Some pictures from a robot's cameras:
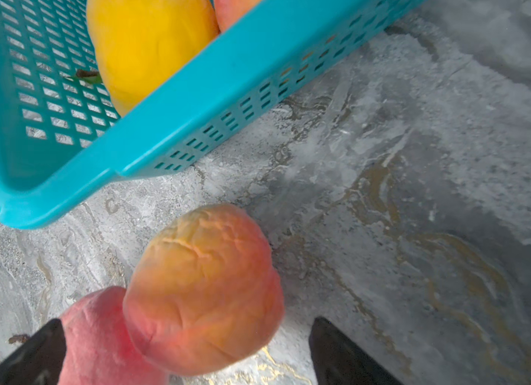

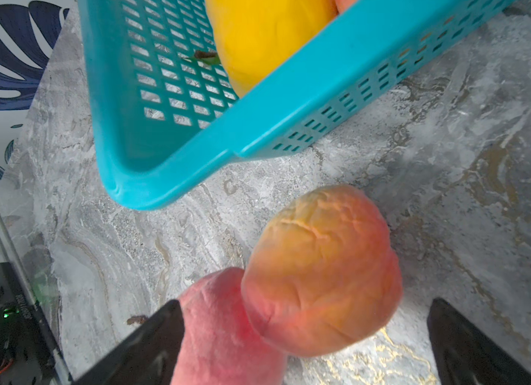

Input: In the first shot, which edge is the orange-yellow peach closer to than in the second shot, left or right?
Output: left
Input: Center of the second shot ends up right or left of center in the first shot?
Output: left
